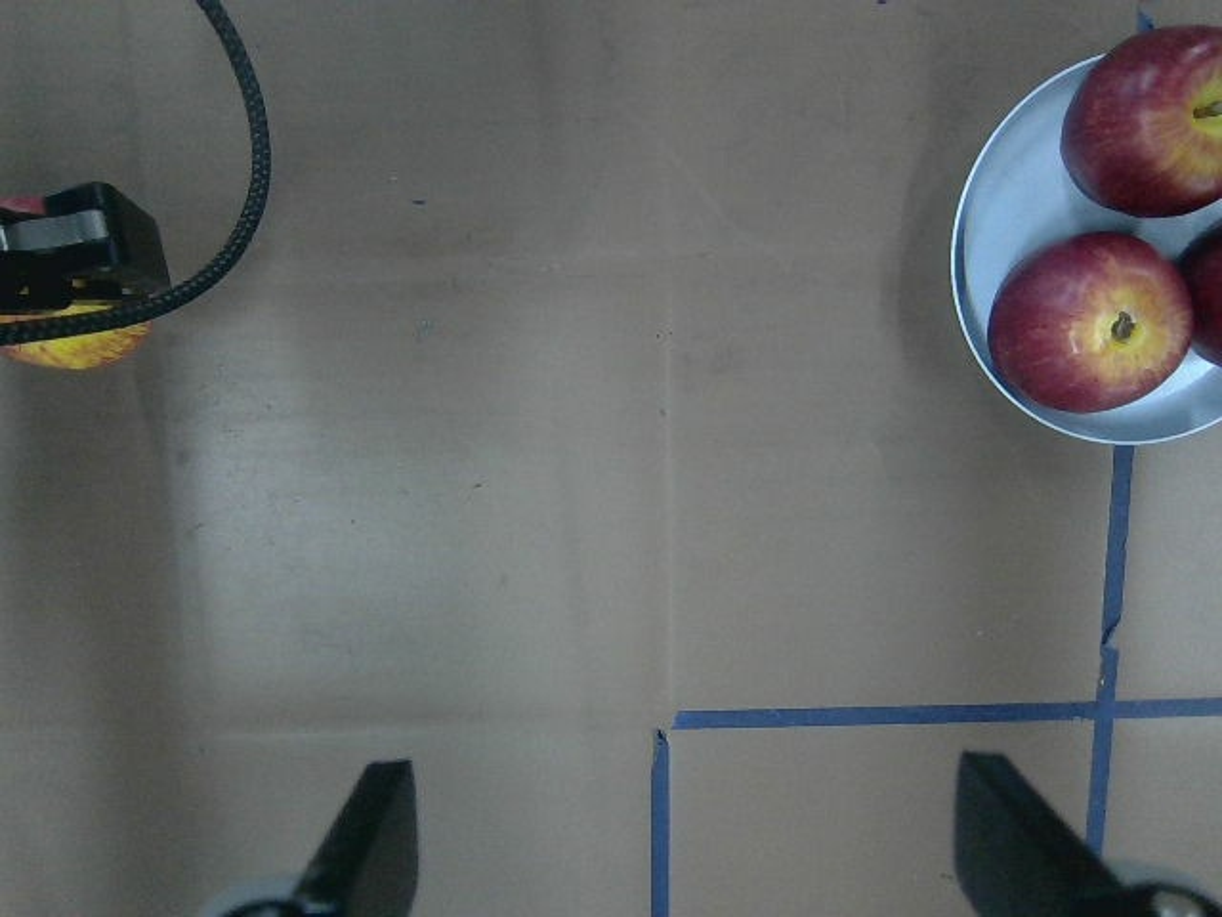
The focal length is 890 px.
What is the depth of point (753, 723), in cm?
47.1
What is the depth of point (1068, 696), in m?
0.470
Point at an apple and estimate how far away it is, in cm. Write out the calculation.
Location: (1093, 314)
Opposite edges: (1063, 242), (1117, 405)
Span in the image = sqrt((1117 - 1063)^2 + (405 - 242)^2) = 172 px
Real span ≈ 7.4 cm
Distance from the camera = focal length * real span / span in the image = 890 * 7.4 / 172 = 38.3 cm
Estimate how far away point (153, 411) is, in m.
0.442
